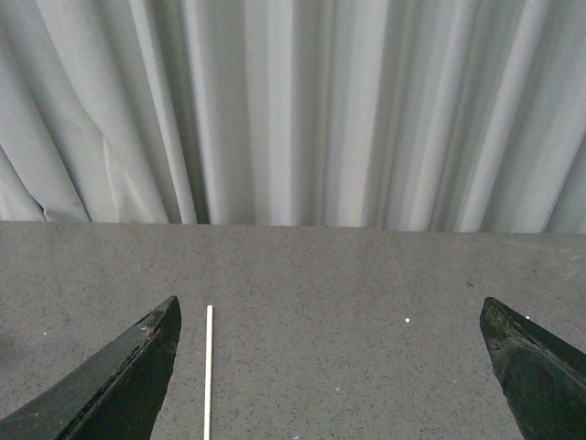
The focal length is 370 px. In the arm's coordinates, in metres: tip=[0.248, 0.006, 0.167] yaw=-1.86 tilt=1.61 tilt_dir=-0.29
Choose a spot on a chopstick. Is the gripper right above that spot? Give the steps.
Chopstick: at (209, 368)
Going straight down, the gripper lands: below the picture
Offset right in the picture: about -0.110 m
Offset up in the picture: about 0.213 m
Picture right, in the arm's axes = (cos(yaw), sin(yaw)) = (cos(-1.86), sin(-1.86)) = (-0.285, -0.958)
Picture up, in the arm's axes = (-sin(yaw), cos(yaw)) = (0.958, -0.285)
Move = offset right * picture right + offset up * picture up = -0.110 * (-0.285, -0.958) + 0.213 * (0.958, -0.285) = (0.235, 0.045) m
Goal = tip + move = (0.248, 0.006) + (0.235, 0.045) = (0.483, 0.051) m
Distance to move = sqrt(0.235^2 + 0.045^2) = 0.239 m
Lined up (within 0.02 m)? 0.239 >= 0.02, so no
